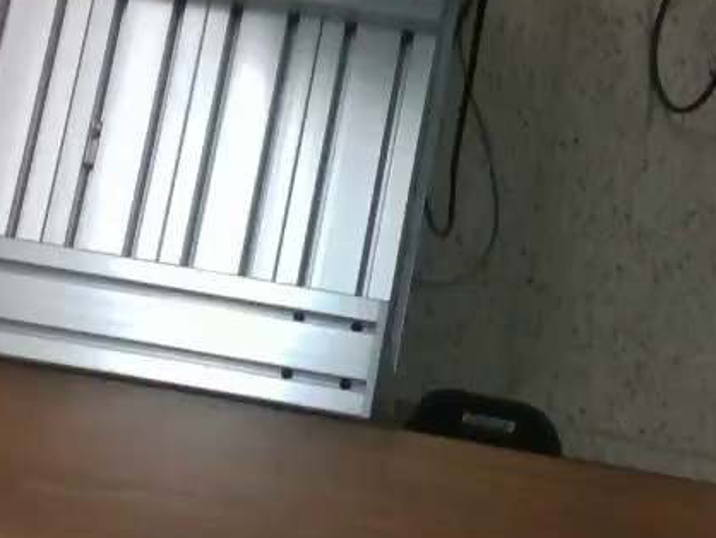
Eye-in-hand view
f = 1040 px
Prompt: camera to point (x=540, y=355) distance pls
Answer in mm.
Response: roughly 1254 mm

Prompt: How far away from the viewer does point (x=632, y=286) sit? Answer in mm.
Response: roughly 1261 mm

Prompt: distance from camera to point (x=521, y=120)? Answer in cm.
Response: roughly 130.4 cm

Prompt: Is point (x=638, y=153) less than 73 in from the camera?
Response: yes

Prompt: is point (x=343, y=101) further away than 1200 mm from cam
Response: no

